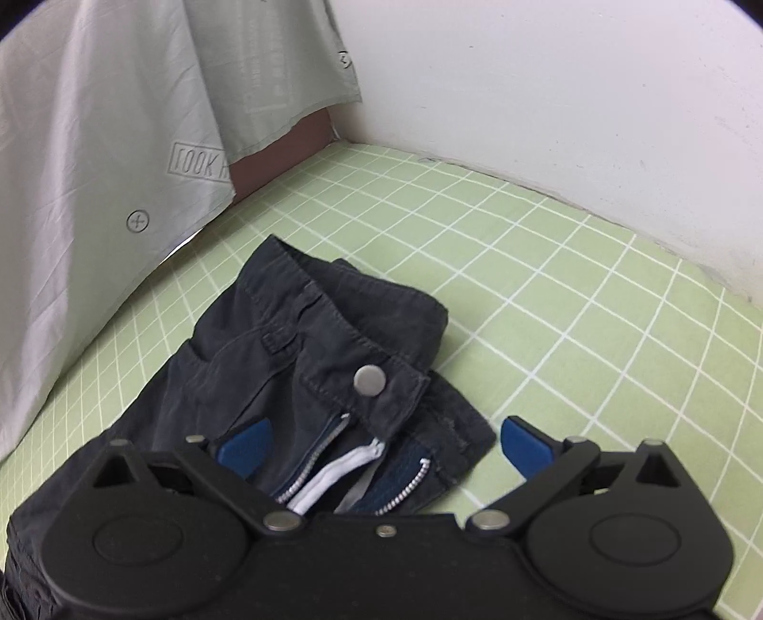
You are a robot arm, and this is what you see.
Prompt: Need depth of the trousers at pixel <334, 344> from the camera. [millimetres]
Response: It's roughly 188 millimetres from the lens.

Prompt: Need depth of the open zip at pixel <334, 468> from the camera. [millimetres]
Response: It's roughly 159 millimetres from the lens.

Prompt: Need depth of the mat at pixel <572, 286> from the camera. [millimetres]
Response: It's roughly 231 millimetres from the lens.

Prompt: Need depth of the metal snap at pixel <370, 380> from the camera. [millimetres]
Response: It's roughly 184 millimetres from the lens.

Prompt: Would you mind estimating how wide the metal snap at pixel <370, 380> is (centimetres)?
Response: I'd say 1.7 centimetres.

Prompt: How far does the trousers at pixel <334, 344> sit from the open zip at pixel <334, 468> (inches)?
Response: Somewhere around 2.6 inches.

